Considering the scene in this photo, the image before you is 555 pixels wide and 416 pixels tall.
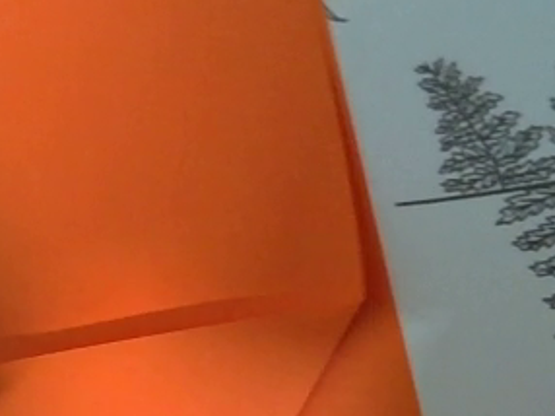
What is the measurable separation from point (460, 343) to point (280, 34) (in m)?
0.044

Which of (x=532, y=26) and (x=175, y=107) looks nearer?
(x=532, y=26)

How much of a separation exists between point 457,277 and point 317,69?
30 mm

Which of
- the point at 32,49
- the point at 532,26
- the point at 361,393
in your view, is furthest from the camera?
the point at 32,49

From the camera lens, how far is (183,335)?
12.0 cm

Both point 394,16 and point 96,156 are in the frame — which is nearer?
point 394,16

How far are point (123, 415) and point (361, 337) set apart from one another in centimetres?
5.3

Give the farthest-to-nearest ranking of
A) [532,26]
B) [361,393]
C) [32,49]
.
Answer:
1. [32,49]
2. [361,393]
3. [532,26]

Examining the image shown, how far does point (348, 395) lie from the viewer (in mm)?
105

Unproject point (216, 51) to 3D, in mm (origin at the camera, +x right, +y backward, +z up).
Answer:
(-9, -105, 21)

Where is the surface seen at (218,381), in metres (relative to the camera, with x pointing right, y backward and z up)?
(-0.009, -0.117, -0.027)

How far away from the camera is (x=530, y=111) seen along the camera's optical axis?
8.5 centimetres

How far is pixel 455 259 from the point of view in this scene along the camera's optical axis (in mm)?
93

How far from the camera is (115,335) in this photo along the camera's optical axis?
0.129 metres

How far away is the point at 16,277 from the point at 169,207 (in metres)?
0.044

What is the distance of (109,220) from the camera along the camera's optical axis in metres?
0.124

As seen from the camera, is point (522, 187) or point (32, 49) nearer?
point (522, 187)

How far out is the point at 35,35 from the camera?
124 millimetres

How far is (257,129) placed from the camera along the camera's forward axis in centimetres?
10.4

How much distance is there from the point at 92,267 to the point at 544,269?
73 millimetres

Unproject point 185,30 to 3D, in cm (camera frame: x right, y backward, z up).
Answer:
(-1.3, -10.7, 2.4)

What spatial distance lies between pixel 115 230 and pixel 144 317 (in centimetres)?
1.5

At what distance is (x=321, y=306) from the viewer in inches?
4.11
